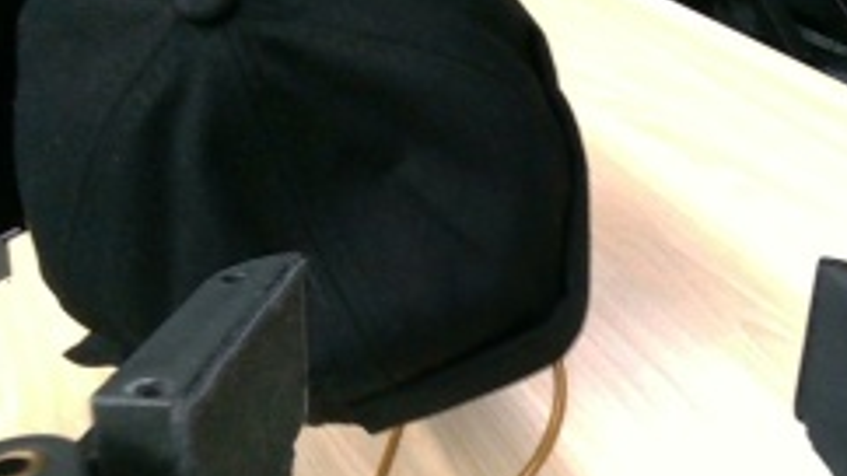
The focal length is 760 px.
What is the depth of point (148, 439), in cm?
6.5
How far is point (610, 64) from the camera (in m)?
0.536
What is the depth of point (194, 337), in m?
0.076
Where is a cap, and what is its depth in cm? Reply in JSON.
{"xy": [299, 124], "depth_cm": 19.1}
